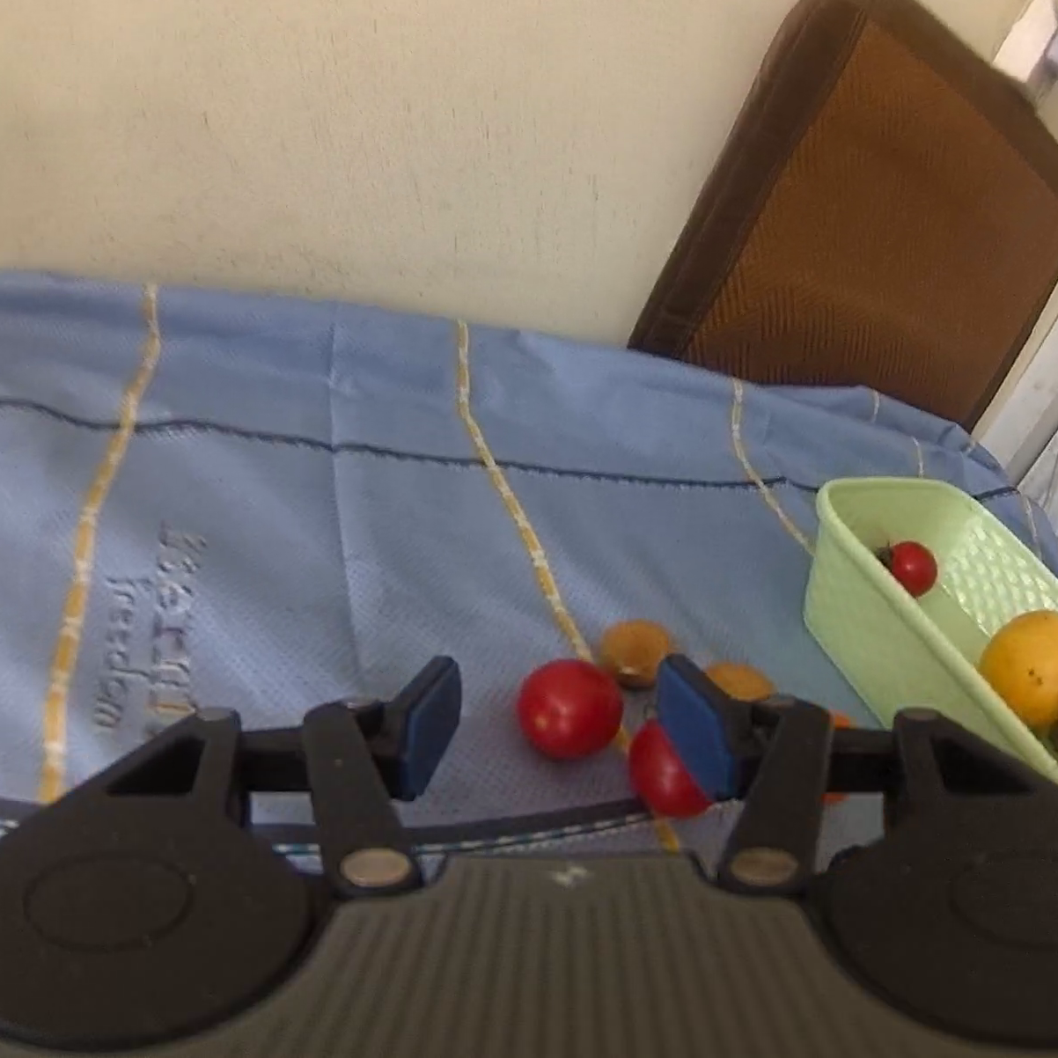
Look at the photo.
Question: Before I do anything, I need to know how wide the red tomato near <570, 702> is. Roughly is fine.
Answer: Roughly 28 mm.

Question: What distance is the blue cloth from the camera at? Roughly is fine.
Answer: Approximately 233 mm.

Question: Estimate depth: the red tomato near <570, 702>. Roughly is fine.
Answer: It's roughly 166 mm from the lens.

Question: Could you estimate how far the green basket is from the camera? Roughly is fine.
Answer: About 214 mm.

